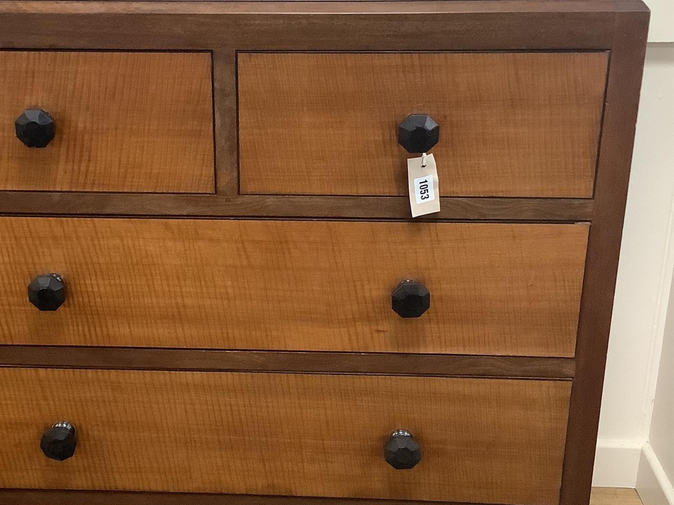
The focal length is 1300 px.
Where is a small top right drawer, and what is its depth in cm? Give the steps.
Pixel: (454, 90)
Edges: (239, 122), (599, 119)
Size in pixels = sqrt((599 - 239)^2 + (122 - 119)^2) = 360 px
Actual size ≈ 38.7 cm
Distance = focal length * actual size / size in pixels = 1300 * 38.7 / 360 = 139.8 cm
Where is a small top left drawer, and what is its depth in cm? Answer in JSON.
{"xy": [49, 143], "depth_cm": 143.4}
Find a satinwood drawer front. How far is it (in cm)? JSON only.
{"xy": [236, 281], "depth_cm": 147.3}
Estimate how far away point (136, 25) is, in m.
1.384
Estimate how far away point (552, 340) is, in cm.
147.0
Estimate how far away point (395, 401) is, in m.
1.511
